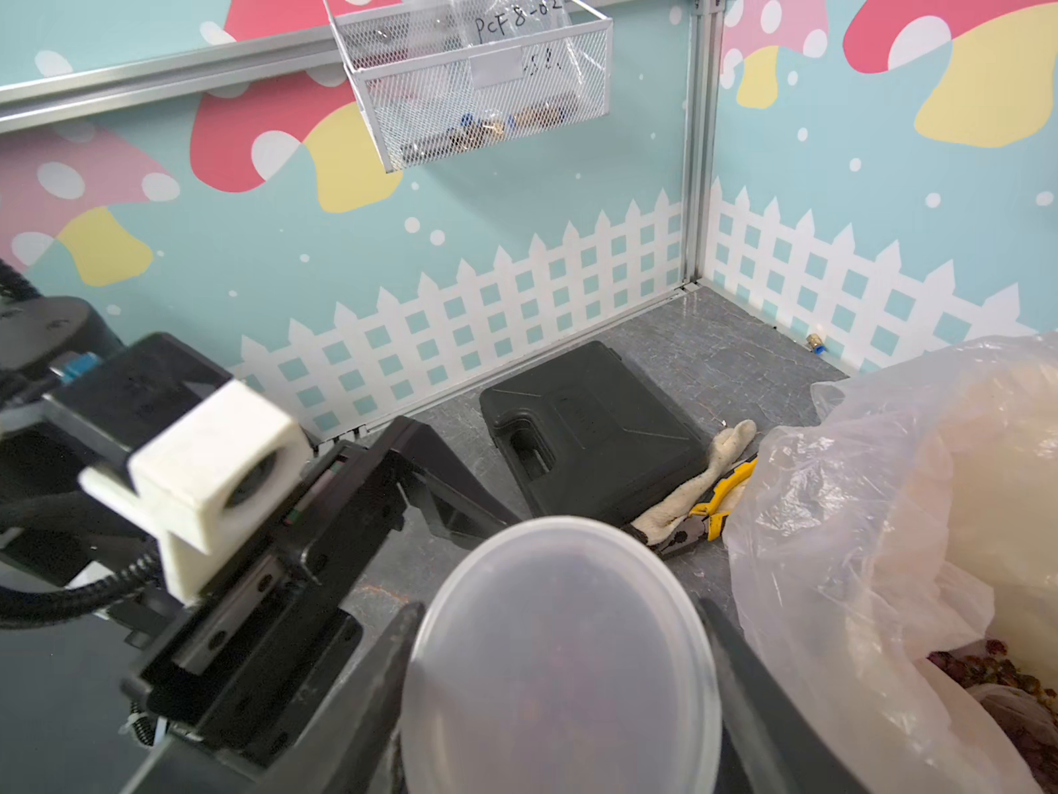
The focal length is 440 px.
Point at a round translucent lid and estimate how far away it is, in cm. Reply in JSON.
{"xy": [562, 693], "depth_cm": 8.3}
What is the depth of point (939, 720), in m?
0.13
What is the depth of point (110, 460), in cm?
10.5
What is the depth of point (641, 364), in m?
0.68
